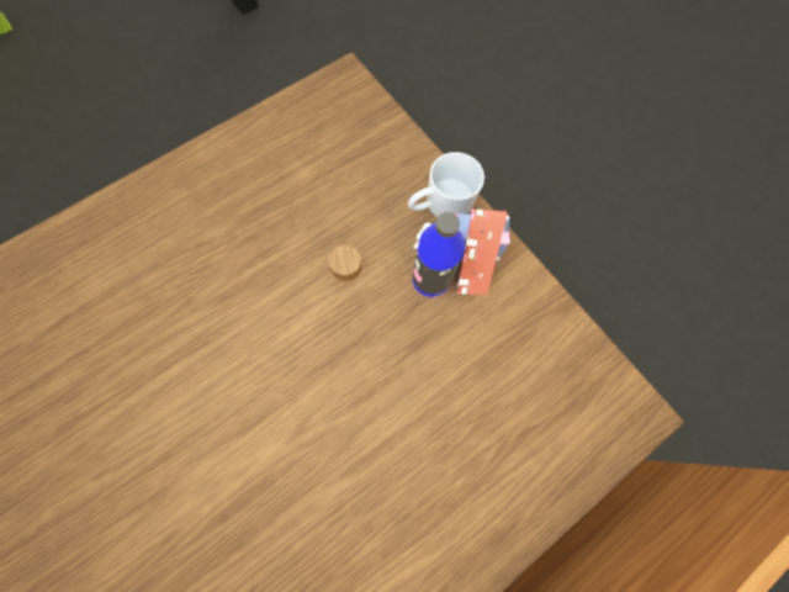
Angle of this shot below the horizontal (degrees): 72
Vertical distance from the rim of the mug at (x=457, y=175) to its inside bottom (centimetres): 7.3
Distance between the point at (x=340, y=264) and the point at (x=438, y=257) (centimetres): 19.2
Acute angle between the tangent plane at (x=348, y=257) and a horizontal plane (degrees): 0
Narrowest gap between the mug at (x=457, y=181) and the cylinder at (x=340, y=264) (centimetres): 11.6
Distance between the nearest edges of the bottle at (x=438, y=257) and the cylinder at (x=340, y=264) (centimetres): 8.7
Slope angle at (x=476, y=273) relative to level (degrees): 61
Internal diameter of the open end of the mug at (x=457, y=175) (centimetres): 8.4
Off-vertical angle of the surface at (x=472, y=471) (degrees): 90
